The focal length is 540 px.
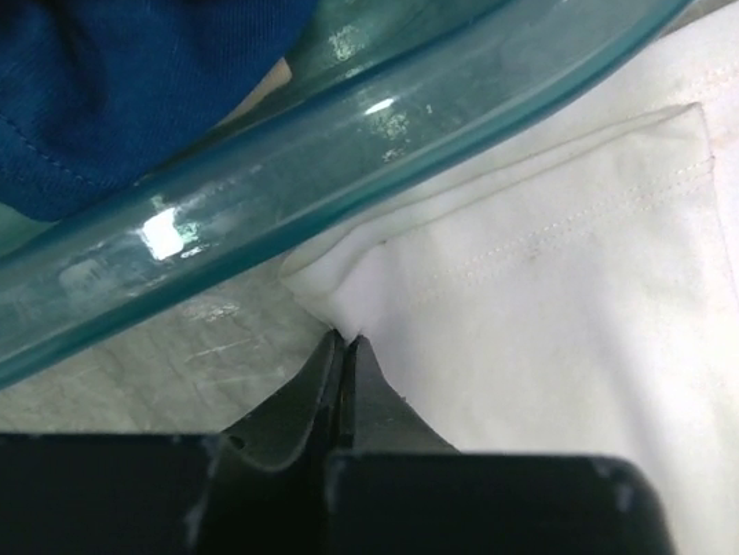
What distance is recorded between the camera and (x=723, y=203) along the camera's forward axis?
0.503ft

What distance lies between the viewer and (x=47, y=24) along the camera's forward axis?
0.082 metres

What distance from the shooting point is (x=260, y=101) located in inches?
4.52

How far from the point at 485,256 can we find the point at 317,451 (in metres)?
0.092

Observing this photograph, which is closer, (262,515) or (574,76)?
(262,515)

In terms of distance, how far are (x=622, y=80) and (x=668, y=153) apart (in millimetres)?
24

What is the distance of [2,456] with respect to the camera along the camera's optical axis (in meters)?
0.033

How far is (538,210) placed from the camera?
0.150 m

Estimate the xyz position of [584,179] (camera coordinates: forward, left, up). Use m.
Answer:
(0.149, -0.059, 0.027)

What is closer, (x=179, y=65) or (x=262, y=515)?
(x=262, y=515)

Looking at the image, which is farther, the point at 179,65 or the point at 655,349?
the point at 655,349

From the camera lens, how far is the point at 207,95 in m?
0.091

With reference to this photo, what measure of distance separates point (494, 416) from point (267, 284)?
0.077 meters

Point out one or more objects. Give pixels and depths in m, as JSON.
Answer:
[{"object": "teal plastic basket", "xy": [347, 128], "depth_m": 0.089}]

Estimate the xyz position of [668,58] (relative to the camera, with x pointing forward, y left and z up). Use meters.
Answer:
(0.144, -0.081, 0.059)

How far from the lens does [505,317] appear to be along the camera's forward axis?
0.508ft

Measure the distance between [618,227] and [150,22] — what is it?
12.7cm

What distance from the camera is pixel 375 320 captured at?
149 millimetres
